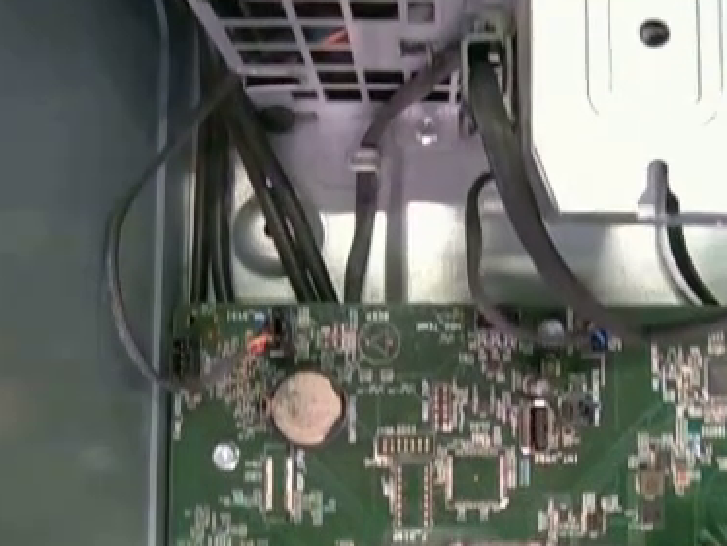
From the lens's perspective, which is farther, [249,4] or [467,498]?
[467,498]

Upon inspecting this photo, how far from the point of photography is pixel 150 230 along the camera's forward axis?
222mm

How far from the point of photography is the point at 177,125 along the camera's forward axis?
0.235 meters

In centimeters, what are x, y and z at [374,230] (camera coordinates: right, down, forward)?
(0.4, -1.3, 24.9)

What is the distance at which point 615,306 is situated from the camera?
0.224 m

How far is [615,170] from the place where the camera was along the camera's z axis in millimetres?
146

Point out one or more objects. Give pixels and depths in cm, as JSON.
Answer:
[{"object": "motherboard", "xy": [473, 447], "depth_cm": 22.1}]

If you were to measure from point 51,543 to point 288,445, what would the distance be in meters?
0.075

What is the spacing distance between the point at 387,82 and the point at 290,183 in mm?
48

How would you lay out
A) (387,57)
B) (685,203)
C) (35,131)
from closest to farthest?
(685,203)
(35,131)
(387,57)

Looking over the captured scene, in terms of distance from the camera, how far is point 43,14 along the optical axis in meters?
0.171

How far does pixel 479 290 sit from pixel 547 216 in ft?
0.225

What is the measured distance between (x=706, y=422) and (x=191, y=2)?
0.583ft

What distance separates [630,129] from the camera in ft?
0.483

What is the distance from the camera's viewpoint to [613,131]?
147 millimetres

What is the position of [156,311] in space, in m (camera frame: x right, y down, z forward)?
(-0.058, 0.011, 0.225)

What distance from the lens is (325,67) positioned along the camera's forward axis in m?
0.220

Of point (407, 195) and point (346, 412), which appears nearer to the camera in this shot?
point (346, 412)
